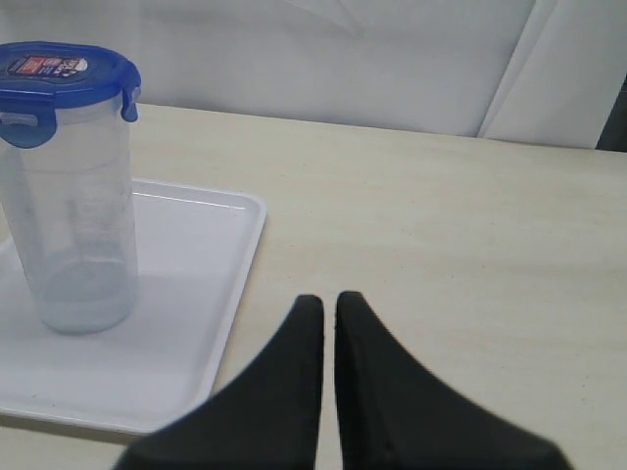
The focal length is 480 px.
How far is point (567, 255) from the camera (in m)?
0.501
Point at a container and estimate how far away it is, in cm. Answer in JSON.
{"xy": [79, 216], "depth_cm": 29.4}
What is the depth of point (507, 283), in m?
0.452
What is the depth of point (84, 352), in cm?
33.5
